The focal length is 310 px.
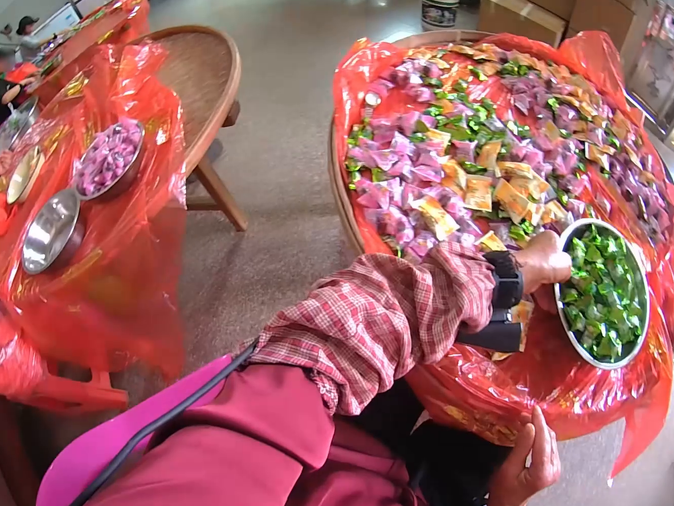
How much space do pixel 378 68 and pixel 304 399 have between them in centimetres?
56.8

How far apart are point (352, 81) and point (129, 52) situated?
31.38 inches

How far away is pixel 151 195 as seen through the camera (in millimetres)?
473

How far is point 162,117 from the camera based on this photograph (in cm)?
62.7

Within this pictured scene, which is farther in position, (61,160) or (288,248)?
(288,248)

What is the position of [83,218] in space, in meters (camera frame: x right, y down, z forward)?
(-0.560, -0.076, 0.523)

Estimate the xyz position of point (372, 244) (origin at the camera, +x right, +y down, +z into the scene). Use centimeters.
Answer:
(4.6, -1.1, 40.1)

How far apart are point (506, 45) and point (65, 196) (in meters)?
1.151

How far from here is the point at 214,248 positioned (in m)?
1.148

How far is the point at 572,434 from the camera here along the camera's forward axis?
27.7cm

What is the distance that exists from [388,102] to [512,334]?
45.1 cm

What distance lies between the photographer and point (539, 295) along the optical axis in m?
0.345

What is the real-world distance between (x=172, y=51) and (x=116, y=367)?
45.46 inches

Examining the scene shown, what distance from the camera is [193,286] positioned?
3.547ft

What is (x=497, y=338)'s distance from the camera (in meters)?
0.271

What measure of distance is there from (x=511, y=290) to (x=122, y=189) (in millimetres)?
698

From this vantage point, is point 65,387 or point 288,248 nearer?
point 65,387

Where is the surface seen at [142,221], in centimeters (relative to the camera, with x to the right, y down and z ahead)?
(-33.6, -5.6, 46.7)

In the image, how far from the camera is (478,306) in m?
0.226

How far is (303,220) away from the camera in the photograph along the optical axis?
3.812ft
